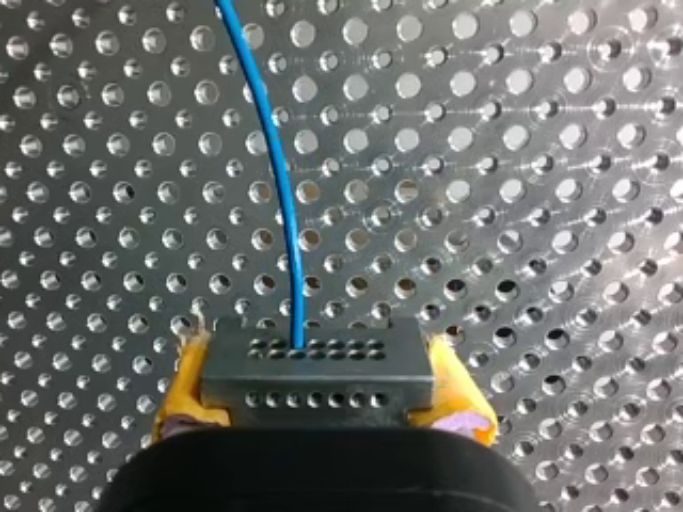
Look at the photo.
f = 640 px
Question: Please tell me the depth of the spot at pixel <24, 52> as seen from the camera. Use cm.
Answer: About 26.4 cm.

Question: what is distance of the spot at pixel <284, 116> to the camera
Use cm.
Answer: 25.8 cm from the camera.

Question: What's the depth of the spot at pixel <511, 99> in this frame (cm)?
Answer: 24.5 cm from the camera.

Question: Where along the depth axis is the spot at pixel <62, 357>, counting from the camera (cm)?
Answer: About 30.0 cm.

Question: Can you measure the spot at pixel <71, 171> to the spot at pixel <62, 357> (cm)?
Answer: I get 9.1 cm.

